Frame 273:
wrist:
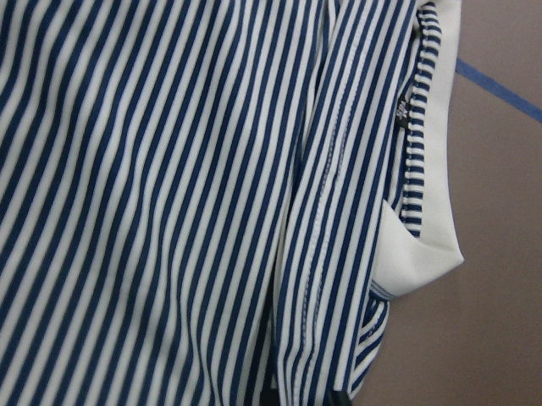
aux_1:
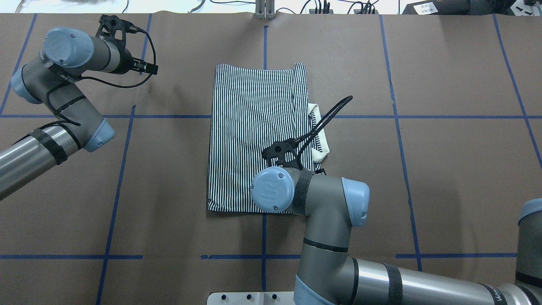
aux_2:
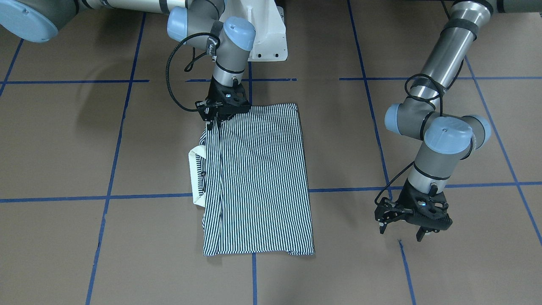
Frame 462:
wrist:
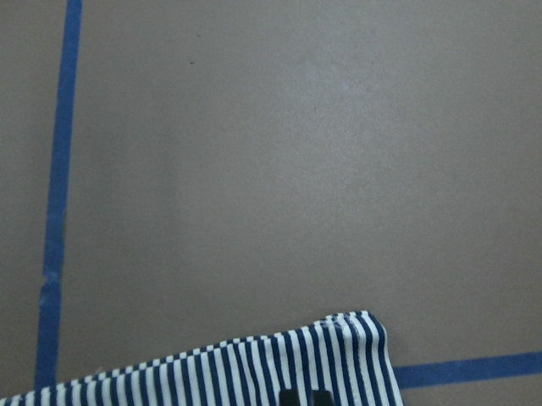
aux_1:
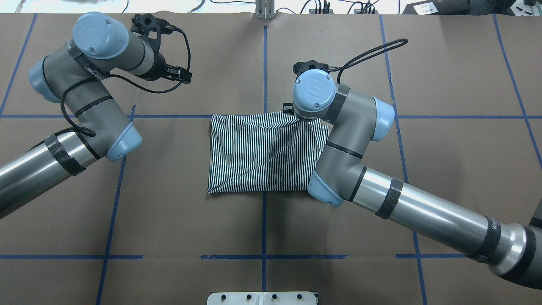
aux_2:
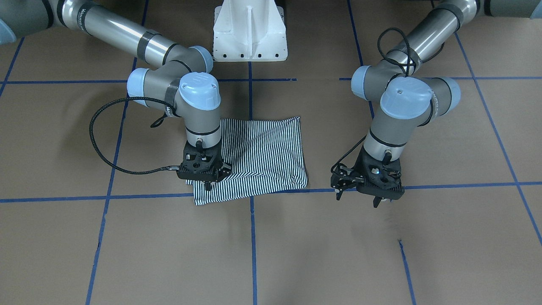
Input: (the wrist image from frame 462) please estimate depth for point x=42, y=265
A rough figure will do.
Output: Roughly 20 cm
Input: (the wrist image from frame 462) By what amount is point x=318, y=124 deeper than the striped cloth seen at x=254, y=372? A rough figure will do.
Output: Roughly 5 cm
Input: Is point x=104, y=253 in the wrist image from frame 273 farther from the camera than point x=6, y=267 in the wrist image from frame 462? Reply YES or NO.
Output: NO
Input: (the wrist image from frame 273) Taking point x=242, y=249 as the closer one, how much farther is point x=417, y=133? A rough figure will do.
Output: Roughly 5 cm
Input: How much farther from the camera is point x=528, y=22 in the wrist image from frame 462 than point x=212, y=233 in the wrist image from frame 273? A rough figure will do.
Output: 10 cm
